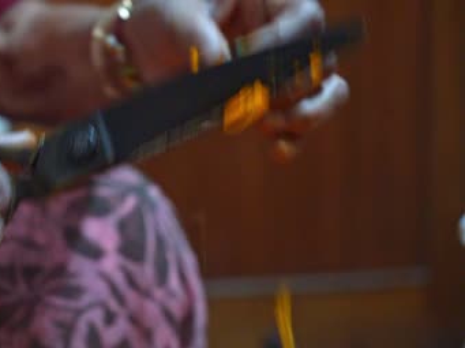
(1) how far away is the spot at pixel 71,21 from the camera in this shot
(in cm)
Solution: 82.3 centimetres
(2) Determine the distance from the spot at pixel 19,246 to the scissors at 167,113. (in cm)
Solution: 14.5 centimetres
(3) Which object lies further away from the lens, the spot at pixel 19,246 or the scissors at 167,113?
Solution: the spot at pixel 19,246
